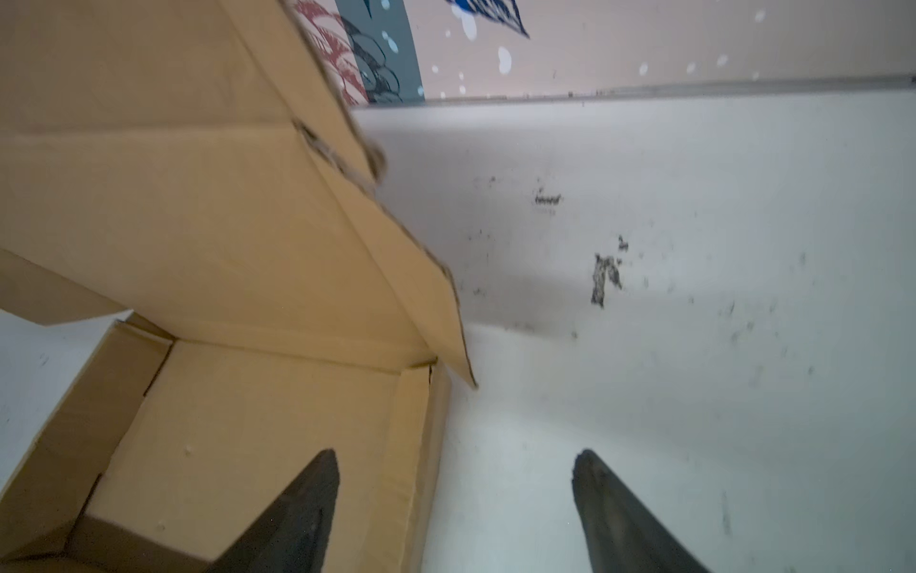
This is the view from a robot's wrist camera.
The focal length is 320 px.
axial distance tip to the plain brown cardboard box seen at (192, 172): 6.6 cm
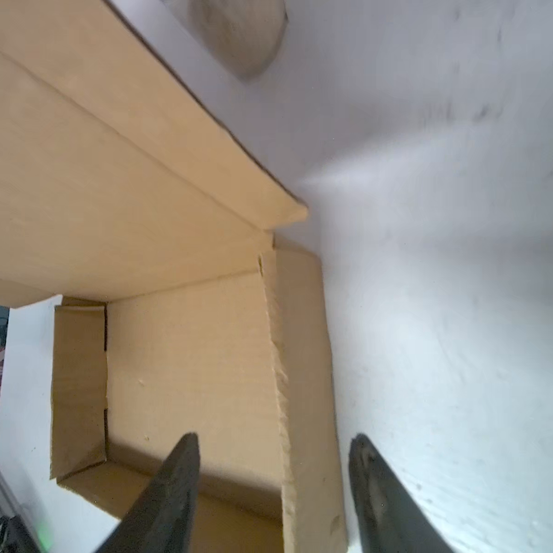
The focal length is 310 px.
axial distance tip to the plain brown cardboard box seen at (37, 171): 5.5 cm
